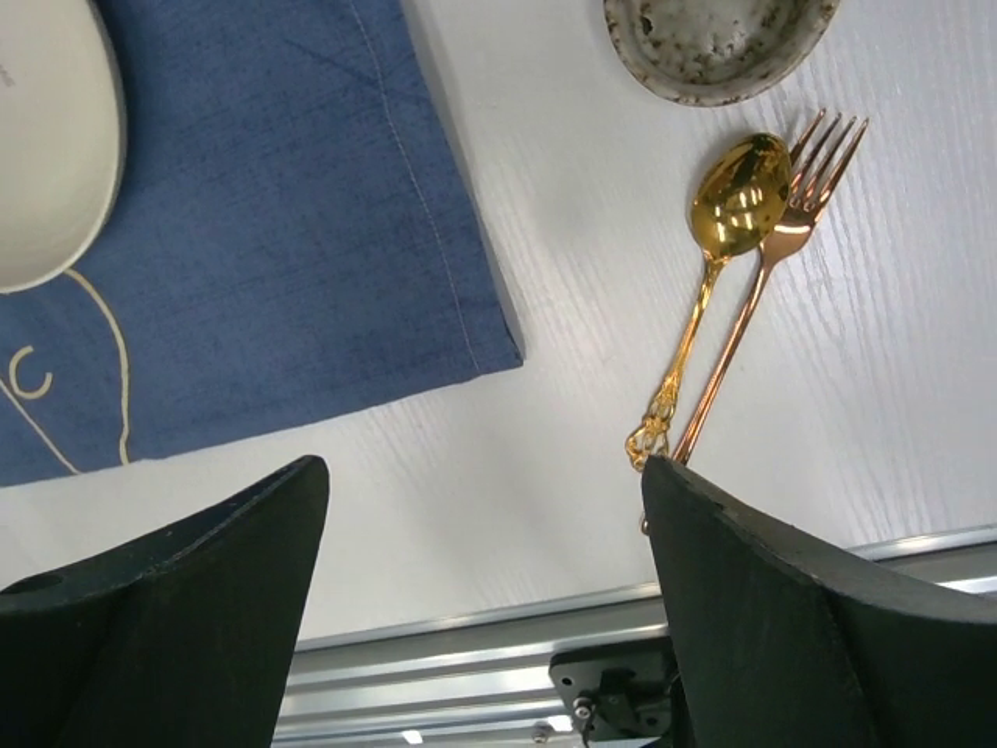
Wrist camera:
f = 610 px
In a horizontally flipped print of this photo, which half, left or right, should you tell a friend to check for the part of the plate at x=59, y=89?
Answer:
right
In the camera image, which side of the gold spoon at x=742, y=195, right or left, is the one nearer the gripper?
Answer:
left
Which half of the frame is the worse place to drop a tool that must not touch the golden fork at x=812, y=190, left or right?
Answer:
right
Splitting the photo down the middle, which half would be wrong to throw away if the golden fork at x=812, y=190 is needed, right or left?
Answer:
right
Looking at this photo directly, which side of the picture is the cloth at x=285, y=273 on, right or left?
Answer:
left
